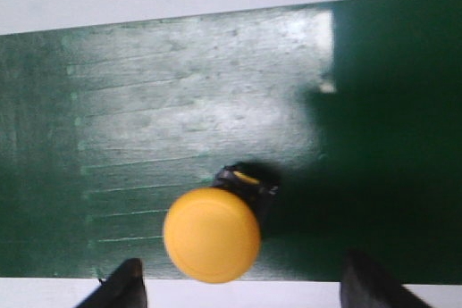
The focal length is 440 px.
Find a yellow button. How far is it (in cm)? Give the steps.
Location: (211, 235)
Edges: (164, 223), (259, 247)
Apparent size = sqrt((259 - 164)**2 + (247 - 223)**2) = 98 px
Real size ~ 4.2 cm
Distance = focal length * real size / apparent size = 440 * 4.2 / 98 = 18.9 cm
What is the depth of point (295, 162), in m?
0.230
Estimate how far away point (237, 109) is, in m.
0.232
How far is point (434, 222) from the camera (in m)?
0.222
